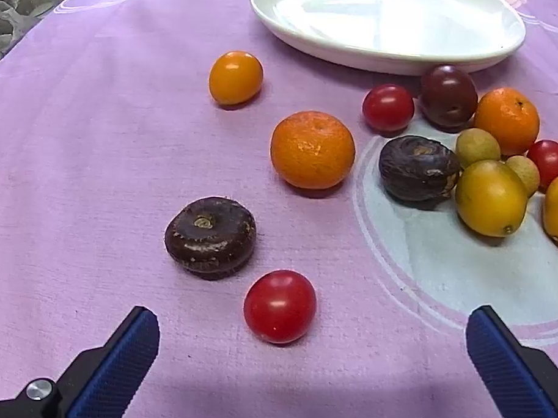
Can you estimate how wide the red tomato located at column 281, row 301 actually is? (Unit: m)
0.027 m.

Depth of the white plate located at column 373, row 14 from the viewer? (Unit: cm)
32.8 cm.

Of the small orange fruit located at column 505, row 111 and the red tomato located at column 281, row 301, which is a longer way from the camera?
The small orange fruit.

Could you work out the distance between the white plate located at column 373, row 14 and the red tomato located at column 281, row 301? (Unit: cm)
29.9 cm.

